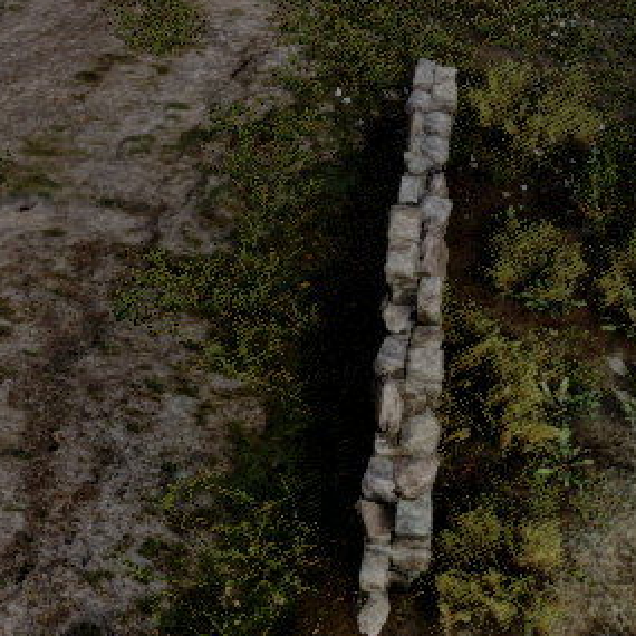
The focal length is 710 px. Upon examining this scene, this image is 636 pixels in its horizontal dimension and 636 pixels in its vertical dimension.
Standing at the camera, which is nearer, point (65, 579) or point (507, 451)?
point (65, 579)

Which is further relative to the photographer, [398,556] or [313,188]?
[313,188]

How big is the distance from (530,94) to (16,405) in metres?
4.48

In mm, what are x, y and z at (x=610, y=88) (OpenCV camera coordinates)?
(2447, -1926, 5782)

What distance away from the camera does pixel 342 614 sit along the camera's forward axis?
314 centimetres

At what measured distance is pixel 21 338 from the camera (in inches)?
157

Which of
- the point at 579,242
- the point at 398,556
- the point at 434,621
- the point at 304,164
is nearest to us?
the point at 398,556

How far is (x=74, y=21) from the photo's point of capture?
264 inches

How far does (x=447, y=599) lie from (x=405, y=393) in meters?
0.93

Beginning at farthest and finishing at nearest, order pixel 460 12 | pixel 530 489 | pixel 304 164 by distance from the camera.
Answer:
1. pixel 460 12
2. pixel 304 164
3. pixel 530 489

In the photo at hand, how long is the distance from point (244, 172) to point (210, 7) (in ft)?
9.46

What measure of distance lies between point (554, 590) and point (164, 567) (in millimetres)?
1689

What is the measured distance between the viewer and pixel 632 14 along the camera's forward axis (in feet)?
22.3

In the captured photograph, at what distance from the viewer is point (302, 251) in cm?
445

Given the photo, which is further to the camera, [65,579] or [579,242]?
[579,242]

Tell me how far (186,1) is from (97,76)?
158 cm

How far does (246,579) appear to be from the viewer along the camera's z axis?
10.1ft

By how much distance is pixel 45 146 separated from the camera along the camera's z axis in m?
5.28

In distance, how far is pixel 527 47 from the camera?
633 cm

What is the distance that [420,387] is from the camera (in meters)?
2.95

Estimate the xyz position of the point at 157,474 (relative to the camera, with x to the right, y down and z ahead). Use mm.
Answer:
(-742, 718, 3402)

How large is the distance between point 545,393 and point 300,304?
56.9 inches

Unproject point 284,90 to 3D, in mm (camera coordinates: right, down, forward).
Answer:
(-261, -1839, 5649)
